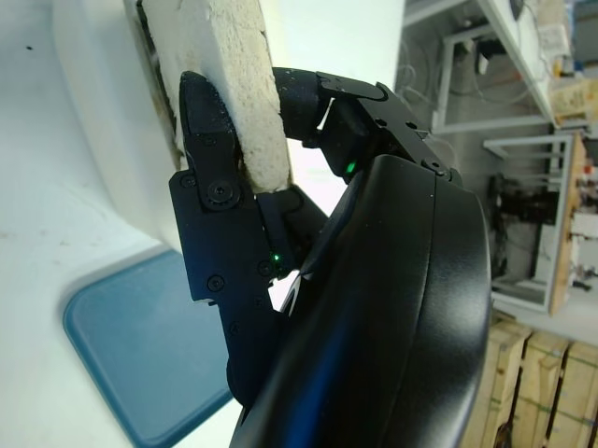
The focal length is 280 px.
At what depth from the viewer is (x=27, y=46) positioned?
0.768 ft

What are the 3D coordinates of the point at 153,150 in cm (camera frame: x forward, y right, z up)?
(17.3, -8.4, 4.2)

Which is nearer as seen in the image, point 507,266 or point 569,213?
point 569,213

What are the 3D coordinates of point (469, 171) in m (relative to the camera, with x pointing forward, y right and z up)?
(2.933, 1.895, 0.504)

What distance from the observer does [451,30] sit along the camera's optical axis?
2.371 m

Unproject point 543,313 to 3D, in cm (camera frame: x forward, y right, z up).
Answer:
(261.3, 241.7, -89.3)

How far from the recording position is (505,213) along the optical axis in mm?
3664

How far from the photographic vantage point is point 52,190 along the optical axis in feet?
0.866

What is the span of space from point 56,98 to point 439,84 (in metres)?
2.770

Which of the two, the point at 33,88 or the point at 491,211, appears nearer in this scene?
the point at 33,88

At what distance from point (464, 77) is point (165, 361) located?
3.179 metres

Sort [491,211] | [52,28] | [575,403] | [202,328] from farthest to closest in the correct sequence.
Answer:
[491,211] > [575,403] > [202,328] > [52,28]

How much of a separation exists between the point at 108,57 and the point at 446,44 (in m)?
2.952

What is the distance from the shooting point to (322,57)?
1.508ft

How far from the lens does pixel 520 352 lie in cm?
251.3

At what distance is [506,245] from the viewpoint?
3.745 m

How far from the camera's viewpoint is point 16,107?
0.237m

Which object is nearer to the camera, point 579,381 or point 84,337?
point 84,337

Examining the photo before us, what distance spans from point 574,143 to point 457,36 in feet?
4.762

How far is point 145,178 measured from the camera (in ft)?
0.584

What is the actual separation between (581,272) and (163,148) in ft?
14.226

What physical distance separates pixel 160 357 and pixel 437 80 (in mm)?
2787

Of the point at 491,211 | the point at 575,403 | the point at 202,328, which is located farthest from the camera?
the point at 491,211
